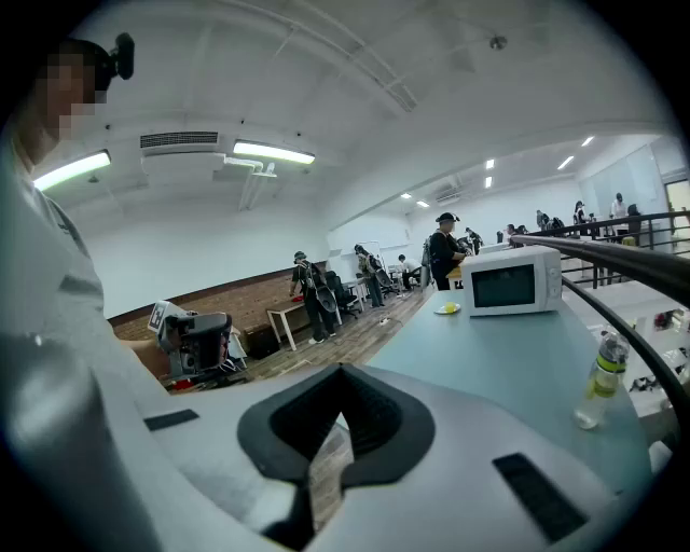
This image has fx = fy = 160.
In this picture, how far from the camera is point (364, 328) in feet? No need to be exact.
9 feet.
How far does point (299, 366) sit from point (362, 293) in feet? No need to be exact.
10 feet.
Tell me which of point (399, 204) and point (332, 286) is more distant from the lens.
Point (399, 204).
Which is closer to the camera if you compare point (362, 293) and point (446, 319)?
Point (446, 319).
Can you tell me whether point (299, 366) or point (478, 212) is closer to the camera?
Point (299, 366).
